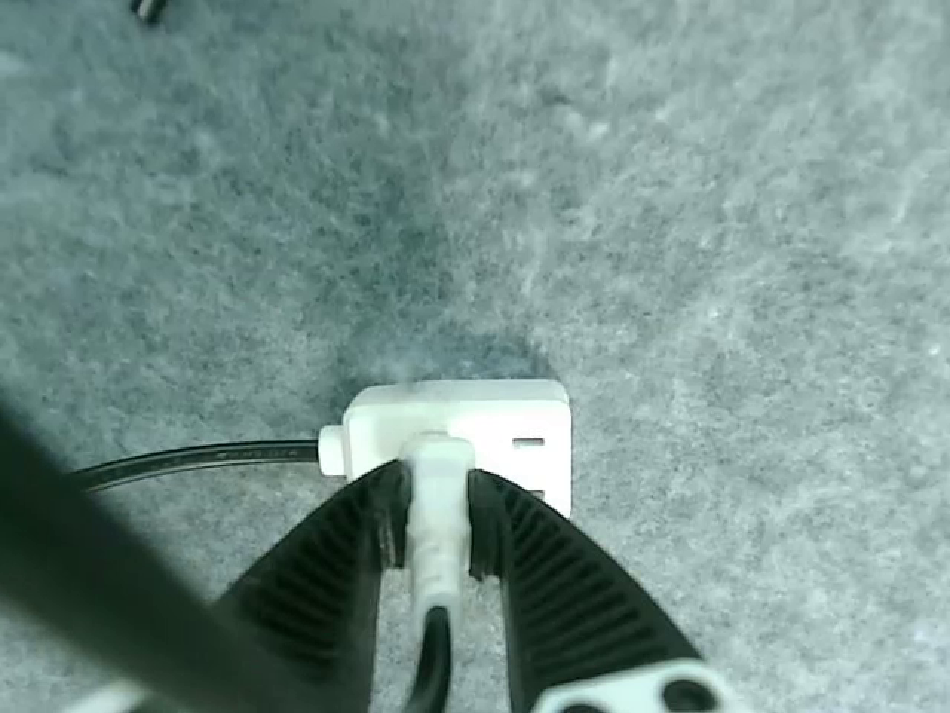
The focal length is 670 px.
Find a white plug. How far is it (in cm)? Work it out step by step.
Position in the image: (512, 419)
Edges: (344, 413), (571, 450)
Size in pixels = sqrt((571 - 344)^2 + (450 - 413)^2) = 230 px
Physical size ≈ 4.6 cm
Depth = focal length * physical size / size in pixels = 670 * 4.6 / 230 = 13.4 cm
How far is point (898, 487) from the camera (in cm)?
16.0
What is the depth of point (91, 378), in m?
0.16
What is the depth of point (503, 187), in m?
0.14
